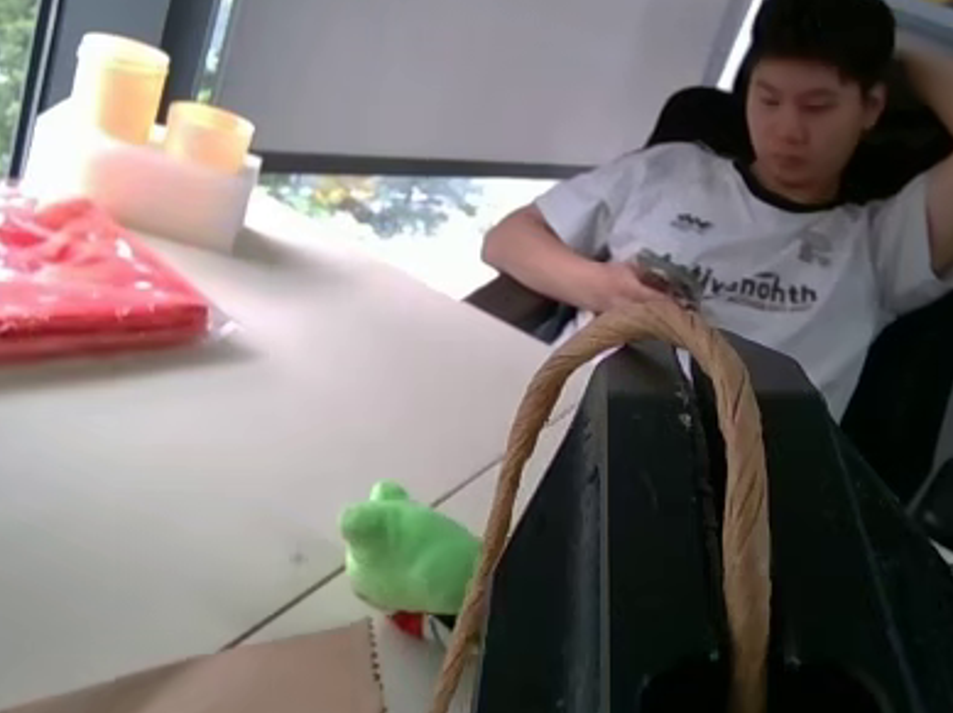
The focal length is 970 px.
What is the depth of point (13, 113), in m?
1.048
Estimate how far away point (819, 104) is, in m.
1.018
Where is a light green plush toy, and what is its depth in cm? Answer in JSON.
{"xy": [407, 552], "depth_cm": 37.0}
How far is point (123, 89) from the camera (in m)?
0.665
